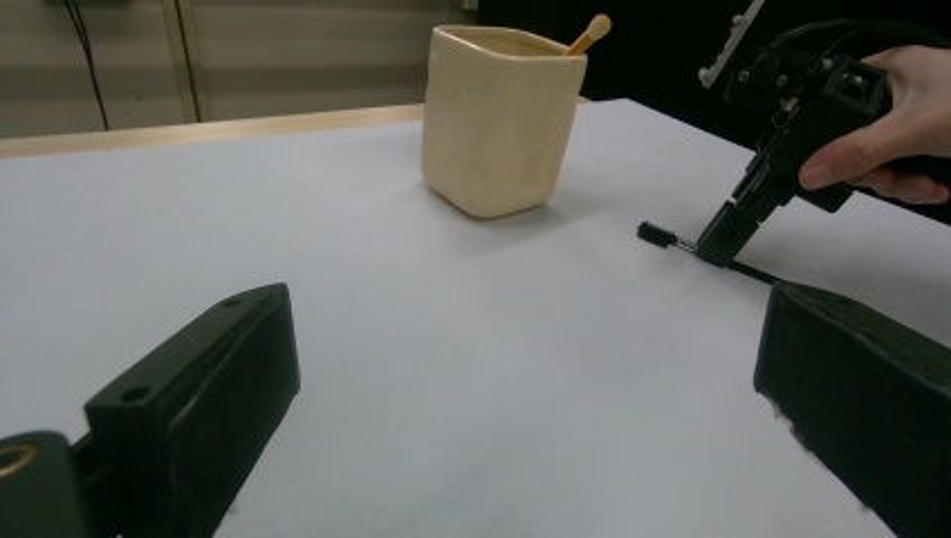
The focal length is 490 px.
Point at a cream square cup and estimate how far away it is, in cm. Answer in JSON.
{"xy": [503, 86], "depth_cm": 28.1}
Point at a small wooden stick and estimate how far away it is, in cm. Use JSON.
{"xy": [599, 28], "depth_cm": 30.1}
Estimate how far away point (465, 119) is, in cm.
30.3
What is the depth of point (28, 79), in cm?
106.8
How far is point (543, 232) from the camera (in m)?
0.343
